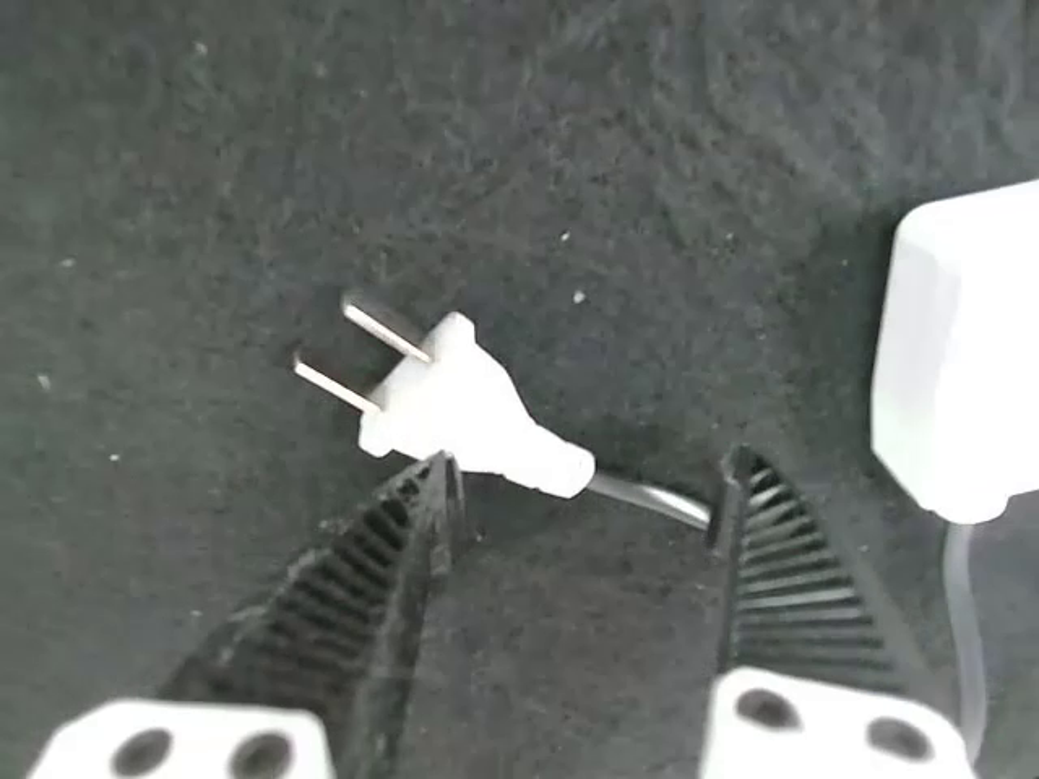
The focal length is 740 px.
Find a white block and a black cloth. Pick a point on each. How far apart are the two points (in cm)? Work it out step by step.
White block: at (958, 348), depth ≈ 11.0 cm
Black cloth: at (195, 161), depth ≈ 9.7 cm
Gap across the image ≈ 11.0 cm
Depth gap = 11.0 - 9.7 = 1.3 cm
Straight-line distance = sqrt(gap across the image^2 + depth gap^2) = sqrt(11.0^2 + 1.3^2) = 11.1 cm
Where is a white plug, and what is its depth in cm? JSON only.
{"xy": [447, 408], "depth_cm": 11.4}
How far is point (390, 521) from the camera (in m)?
0.11
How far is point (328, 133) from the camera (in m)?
0.10
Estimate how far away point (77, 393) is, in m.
0.11
